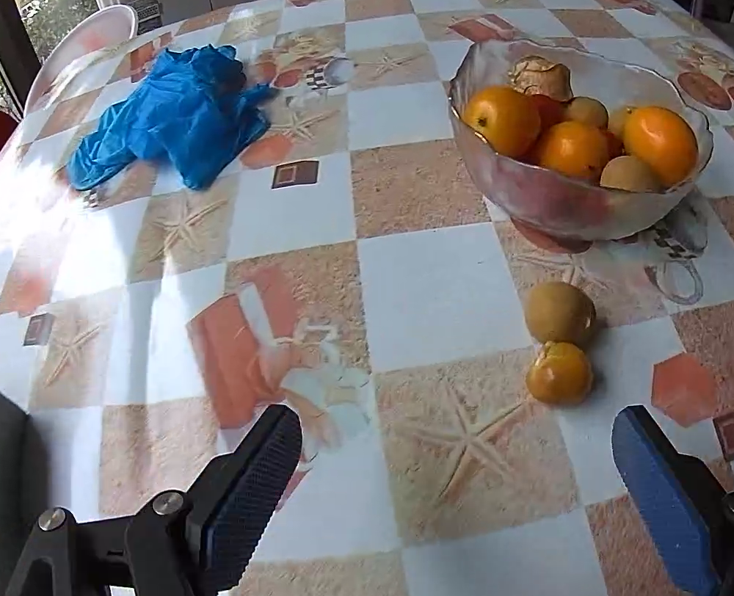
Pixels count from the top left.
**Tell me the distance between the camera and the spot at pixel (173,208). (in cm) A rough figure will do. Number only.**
24

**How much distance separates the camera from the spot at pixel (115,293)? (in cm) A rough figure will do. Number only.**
21

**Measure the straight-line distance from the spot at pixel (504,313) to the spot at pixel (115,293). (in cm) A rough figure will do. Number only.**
19

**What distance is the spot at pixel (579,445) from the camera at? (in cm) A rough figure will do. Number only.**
14

